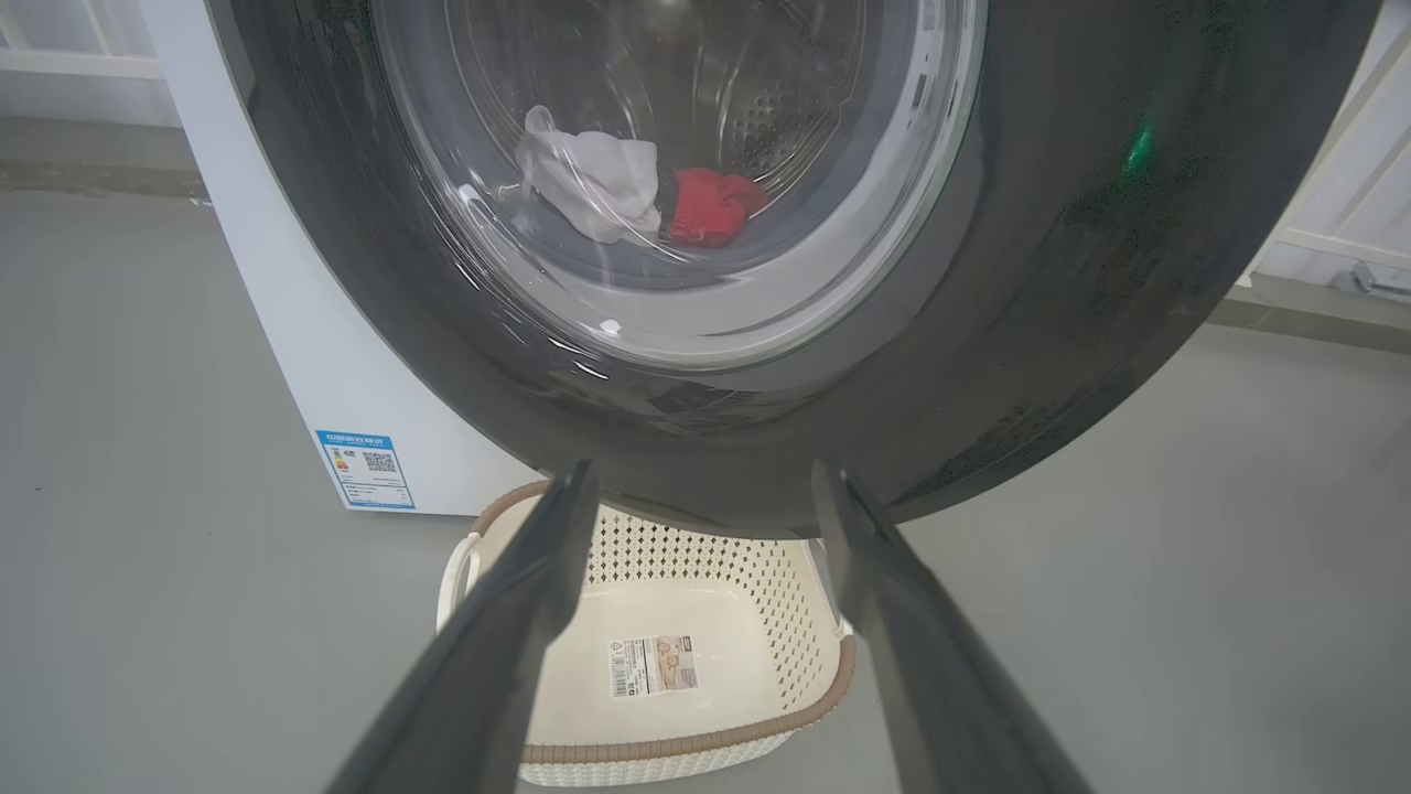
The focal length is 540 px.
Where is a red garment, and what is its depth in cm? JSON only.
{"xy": [718, 200], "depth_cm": 43.9}
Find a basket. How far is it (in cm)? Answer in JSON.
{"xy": [708, 604], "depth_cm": 57.3}
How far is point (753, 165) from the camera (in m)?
0.42
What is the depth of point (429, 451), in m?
0.52
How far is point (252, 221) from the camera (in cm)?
36.8
